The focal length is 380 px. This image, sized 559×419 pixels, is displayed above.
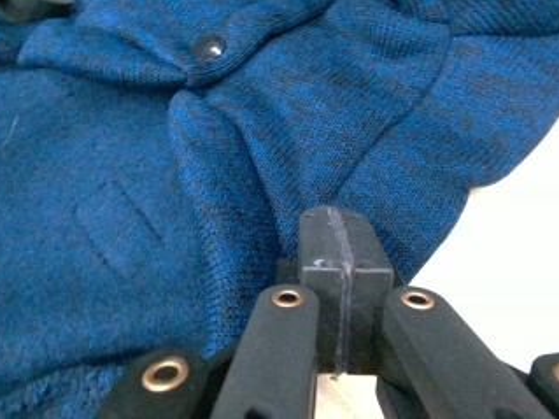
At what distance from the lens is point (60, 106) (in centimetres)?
15.2

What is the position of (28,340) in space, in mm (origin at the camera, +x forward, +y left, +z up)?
(93, 60, -32)

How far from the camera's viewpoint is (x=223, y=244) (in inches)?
3.73

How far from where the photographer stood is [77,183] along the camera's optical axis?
12.8 cm

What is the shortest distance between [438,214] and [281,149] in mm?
48

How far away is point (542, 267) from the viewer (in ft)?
0.362

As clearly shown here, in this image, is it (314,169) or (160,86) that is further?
(160,86)

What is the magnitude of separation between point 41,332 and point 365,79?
0.119 m

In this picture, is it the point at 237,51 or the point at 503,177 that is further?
the point at 237,51

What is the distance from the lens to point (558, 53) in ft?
0.378

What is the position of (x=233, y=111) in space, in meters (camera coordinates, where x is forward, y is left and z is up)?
(0.125, 0.015, 0.032)

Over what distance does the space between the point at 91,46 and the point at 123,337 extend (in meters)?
0.116

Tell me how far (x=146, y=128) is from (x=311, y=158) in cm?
6.7

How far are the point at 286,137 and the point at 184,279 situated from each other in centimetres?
5.2

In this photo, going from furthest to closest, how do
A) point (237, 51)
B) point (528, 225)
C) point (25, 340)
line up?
point (237, 51) → point (528, 225) → point (25, 340)

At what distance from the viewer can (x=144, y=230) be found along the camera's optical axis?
10.9 centimetres

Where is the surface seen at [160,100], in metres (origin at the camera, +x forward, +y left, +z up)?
(0.149, 0.046, 0.042)

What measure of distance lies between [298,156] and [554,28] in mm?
94

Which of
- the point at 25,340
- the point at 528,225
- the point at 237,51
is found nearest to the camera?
the point at 25,340

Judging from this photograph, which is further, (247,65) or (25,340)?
(247,65)

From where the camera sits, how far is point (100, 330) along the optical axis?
0.093 meters

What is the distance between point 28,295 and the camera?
0.103 metres

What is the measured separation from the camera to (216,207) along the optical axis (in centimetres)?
9.8
